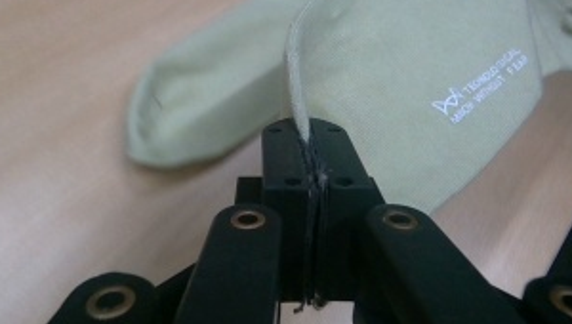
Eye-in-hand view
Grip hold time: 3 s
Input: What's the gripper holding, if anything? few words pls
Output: a thin greyish cord
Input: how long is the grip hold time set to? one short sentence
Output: The grip hold time is 3 s.
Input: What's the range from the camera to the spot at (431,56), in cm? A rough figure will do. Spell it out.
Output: thirteen centimetres
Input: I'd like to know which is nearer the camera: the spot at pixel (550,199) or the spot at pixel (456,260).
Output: the spot at pixel (456,260)
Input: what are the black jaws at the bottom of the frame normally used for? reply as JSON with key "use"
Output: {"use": "gripping and holding objects"}
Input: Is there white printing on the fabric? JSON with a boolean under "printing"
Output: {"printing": true}
